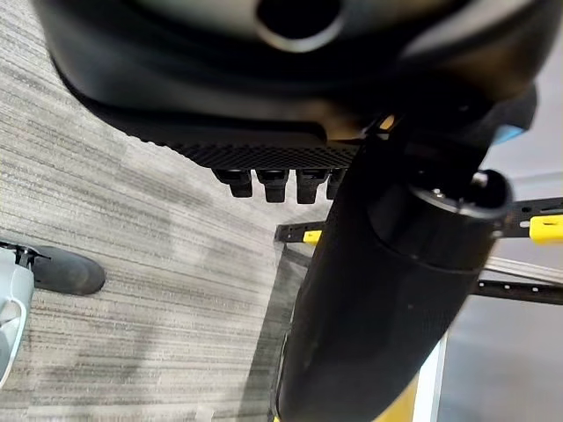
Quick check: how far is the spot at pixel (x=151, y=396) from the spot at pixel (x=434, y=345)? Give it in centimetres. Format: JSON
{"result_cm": 61.5}
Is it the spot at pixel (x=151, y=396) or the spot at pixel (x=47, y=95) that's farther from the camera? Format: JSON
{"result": "spot at pixel (x=151, y=396)"}
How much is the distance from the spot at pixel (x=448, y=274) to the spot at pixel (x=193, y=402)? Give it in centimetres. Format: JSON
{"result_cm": 66.3}
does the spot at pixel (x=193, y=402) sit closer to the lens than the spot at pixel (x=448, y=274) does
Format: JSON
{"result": false}
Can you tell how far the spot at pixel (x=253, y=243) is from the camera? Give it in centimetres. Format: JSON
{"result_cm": 66.2}
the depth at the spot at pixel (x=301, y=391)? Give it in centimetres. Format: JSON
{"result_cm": 9.7}
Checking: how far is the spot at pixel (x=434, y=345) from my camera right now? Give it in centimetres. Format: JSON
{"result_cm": 7.9}
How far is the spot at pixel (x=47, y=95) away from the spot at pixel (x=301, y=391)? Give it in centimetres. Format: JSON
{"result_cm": 59.7}
